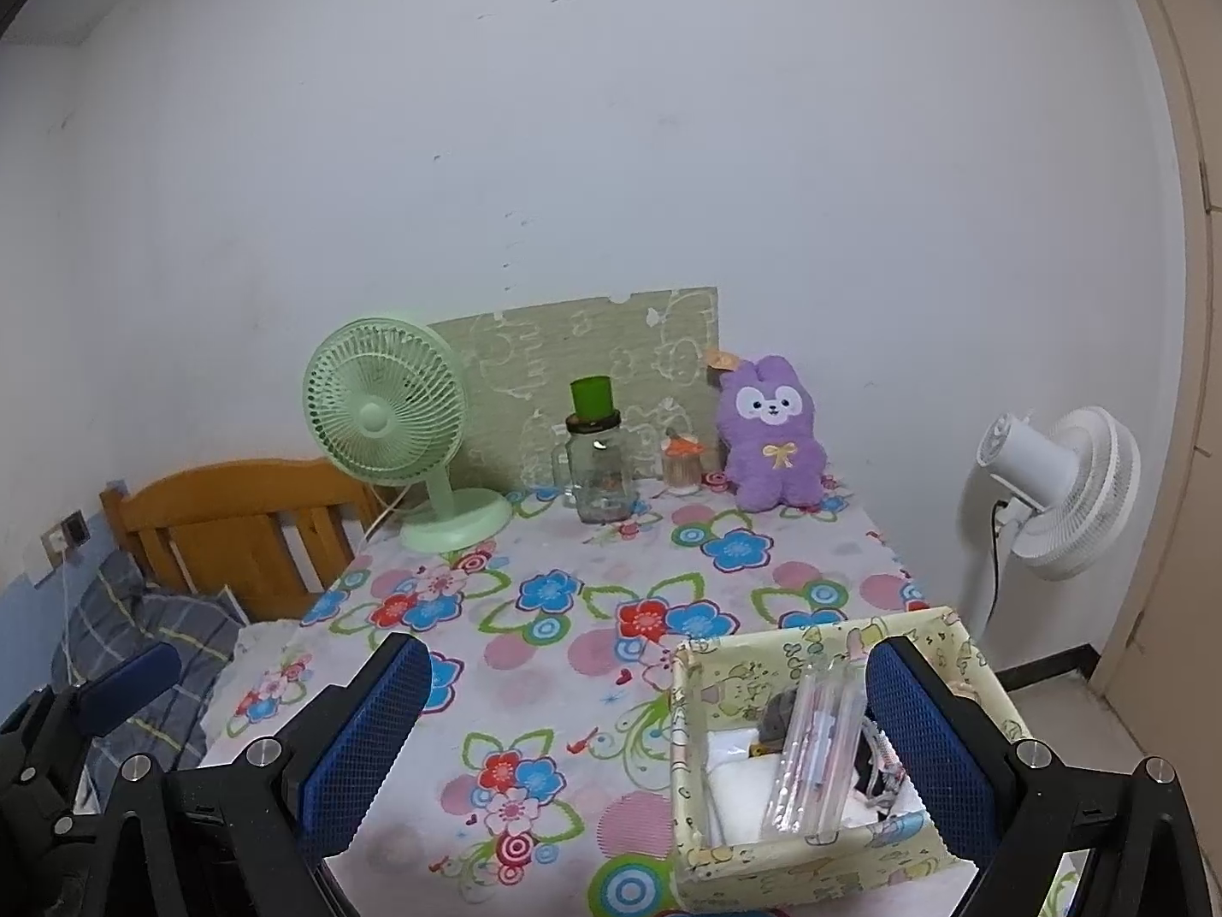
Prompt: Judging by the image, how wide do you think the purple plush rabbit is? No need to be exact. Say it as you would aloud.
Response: Twelve centimetres.

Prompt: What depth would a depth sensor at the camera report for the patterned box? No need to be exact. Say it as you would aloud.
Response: Thirty-three centimetres.

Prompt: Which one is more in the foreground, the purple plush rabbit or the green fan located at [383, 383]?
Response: The green fan.

